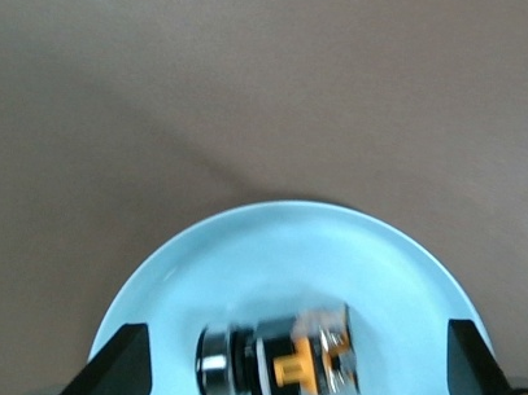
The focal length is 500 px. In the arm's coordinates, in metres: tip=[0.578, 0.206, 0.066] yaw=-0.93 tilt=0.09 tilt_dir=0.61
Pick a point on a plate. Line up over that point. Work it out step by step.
Plate: pixel (302, 251)
Where the gripper would land: (312, 271)
Gap right in the image ≈ -0.004 m
Gap up in the image ≈ 0.009 m
Image right, in the arm's axes = (cos(yaw), sin(yaw)) = (cos(-0.93), sin(-0.93)) = (0.598, -0.802)
Image up, in the arm's axes = (-sin(yaw), cos(yaw)) = (0.802, 0.598)
Move = gap right × image right + gap up × image up = -0.004 × (0.598, -0.802) + 0.009 × (0.802, 0.598) = (0.005, 0.009) m
Goal = tip + move = (0.578, 0.206) + (0.005, 0.009) = (0.583, 0.215) m
Length of the move = √(0.005² + 0.009²) = 0.010 m
Lined up before the move (within 0.02 m)? 0.010 < 0.02, so yes
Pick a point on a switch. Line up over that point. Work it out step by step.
Switch: pixel (283, 365)
Where the gripper would land: (312, 271)
Gap right in the image ≈ -0.011 m
Gap up in the image ≈ -0.030 m
Image right, in the arm's axes = (cos(yaw), sin(yaw)) = (cos(-0.93), sin(-0.93)) = (0.598, -0.802)
Image up, in the arm's axes = (-sin(yaw), cos(yaw)) = (0.802, 0.598)
Move = gap right × image right + gap up × image up = -0.011 × (0.598, -0.802) + (-0.030) × (0.802, 0.598) = (-0.031, -0.009) m
Goal = tip + move = (0.578, 0.206) + (-0.031, -0.009) = (0.547, 0.197) m
Length of the move = √((-0.031)² + (-0.009)²) = 0.032 m
Lined up before the move (within 0.02 m)? 0.032 ≥ 0.02, so no
